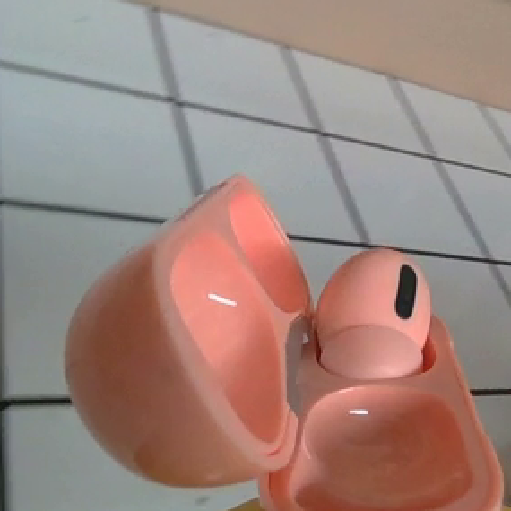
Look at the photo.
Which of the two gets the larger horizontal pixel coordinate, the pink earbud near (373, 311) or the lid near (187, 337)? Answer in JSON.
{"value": "the pink earbud"}
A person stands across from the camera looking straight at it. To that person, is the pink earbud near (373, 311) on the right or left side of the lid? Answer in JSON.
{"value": "left"}
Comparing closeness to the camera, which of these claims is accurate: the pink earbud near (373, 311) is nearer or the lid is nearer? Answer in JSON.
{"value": "the lid is nearer"}
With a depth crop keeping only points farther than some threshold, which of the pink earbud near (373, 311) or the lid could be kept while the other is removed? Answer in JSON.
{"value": "the pink earbud"}
